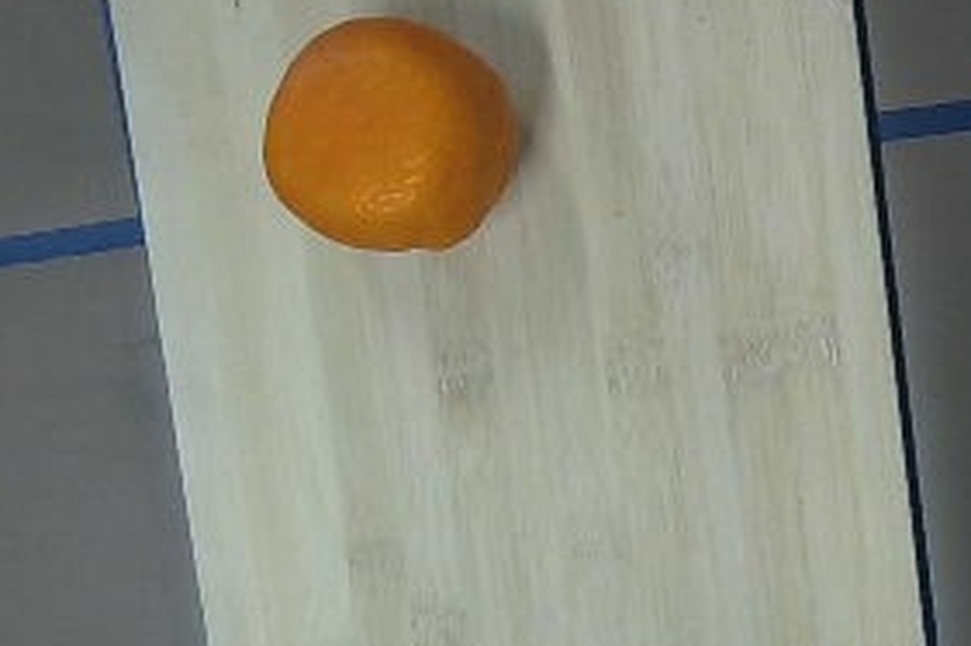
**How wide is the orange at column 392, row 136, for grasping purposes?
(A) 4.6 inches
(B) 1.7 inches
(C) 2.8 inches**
(C) 2.8 inches

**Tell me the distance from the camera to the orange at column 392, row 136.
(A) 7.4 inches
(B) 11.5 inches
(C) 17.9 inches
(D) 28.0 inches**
(C) 17.9 inches

